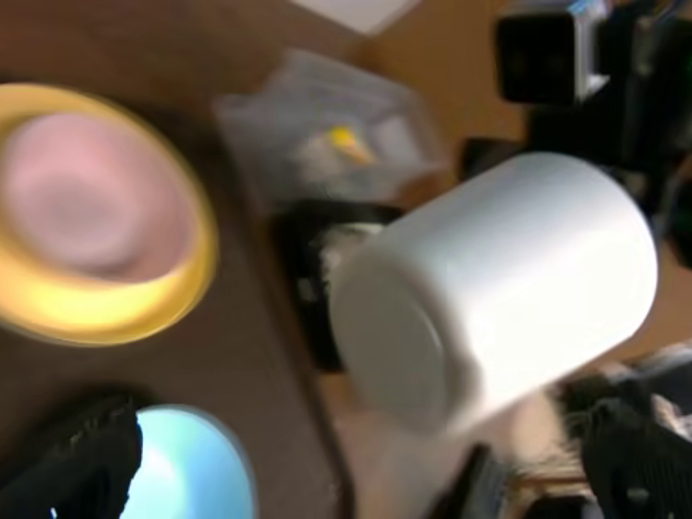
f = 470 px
> L/R offset to the bowl located at x=499, y=289 from the tips (mm)?
right: 38 millimetres
> how much further forward from fingertips to the bowl located at x=499, y=289
(Unit: mm)
about 37 millimetres
> Along the gripper frame's vertical axis, how far is the bowl located at x=499, y=289 from where the gripper points (mm)?
up: 11 millimetres
